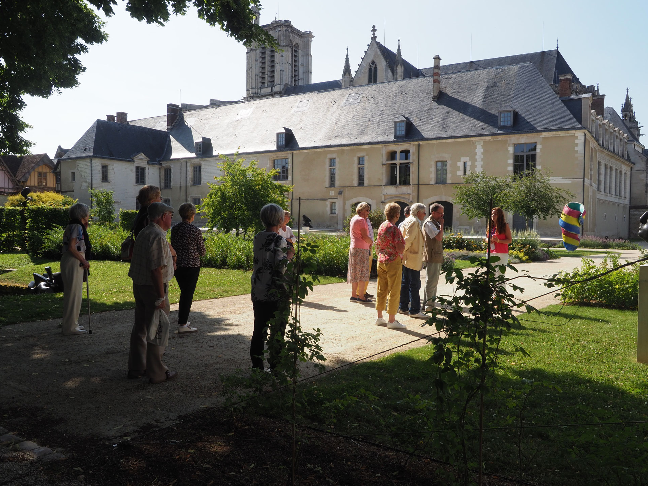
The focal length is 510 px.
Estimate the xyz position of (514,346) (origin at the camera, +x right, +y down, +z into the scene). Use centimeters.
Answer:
(105, 57, 281)

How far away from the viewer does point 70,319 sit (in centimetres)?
653

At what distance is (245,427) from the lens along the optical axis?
3605 millimetres

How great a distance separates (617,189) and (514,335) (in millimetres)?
40698

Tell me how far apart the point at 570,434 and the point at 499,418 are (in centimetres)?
57

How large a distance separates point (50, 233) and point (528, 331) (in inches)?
664

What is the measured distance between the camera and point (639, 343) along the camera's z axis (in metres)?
5.42

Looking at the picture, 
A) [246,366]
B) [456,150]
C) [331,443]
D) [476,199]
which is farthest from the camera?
[456,150]

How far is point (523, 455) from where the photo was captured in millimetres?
3199

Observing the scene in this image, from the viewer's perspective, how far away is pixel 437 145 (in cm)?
3312

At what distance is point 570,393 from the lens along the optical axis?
4338mm

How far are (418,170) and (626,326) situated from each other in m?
27.7

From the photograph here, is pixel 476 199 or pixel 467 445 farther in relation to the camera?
pixel 476 199

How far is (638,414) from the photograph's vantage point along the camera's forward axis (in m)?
3.88

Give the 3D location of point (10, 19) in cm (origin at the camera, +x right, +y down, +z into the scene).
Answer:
(-523, -373, 852)

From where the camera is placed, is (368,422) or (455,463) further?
(368,422)

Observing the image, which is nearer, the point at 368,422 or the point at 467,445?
the point at 467,445

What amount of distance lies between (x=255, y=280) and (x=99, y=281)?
8.77 metres

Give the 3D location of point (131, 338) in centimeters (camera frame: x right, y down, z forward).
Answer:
(-179, 89, 478)

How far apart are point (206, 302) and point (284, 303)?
20.8 ft

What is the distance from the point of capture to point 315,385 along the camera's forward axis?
4.26 metres

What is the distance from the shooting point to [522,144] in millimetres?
30618

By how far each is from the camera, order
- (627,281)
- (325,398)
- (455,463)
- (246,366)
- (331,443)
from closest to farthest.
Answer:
(455,463) < (331,443) < (325,398) < (246,366) < (627,281)
